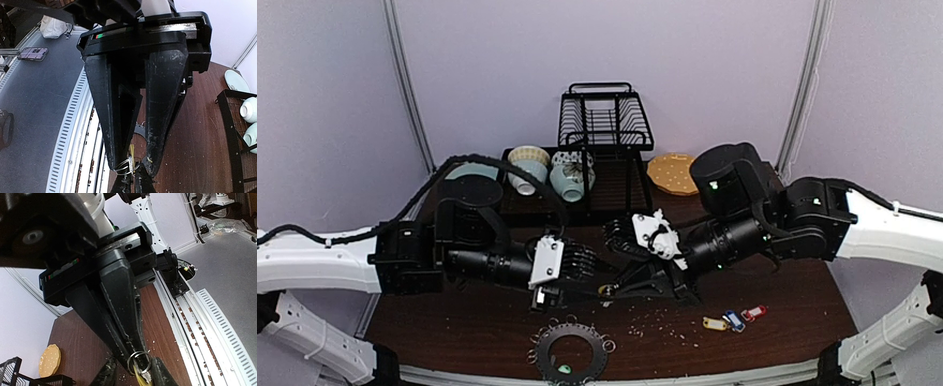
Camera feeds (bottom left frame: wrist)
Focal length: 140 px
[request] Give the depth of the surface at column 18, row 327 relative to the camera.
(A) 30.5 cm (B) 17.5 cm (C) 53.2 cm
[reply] (C)
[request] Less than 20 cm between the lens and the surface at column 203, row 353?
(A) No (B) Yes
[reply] (A)
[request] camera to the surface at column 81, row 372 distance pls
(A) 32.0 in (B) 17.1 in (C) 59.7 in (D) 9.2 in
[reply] (B)
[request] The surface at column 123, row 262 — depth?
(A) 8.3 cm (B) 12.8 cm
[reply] (A)
